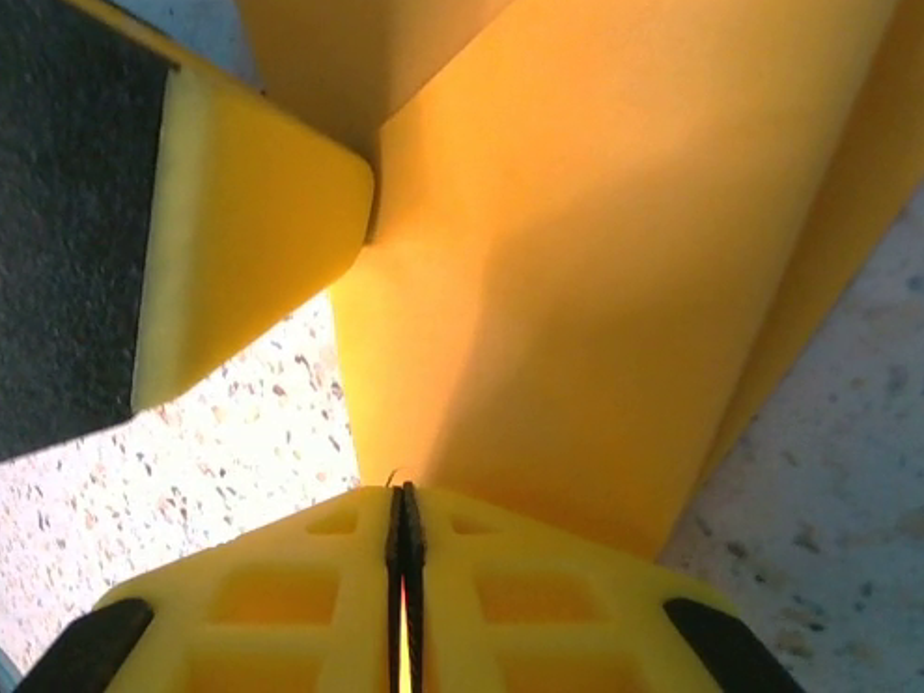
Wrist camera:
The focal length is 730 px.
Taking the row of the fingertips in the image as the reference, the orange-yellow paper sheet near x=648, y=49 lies above it.
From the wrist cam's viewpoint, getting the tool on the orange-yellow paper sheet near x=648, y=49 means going up.
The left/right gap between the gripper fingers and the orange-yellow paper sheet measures 1 inch right.
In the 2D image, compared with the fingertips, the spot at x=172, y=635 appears lower.
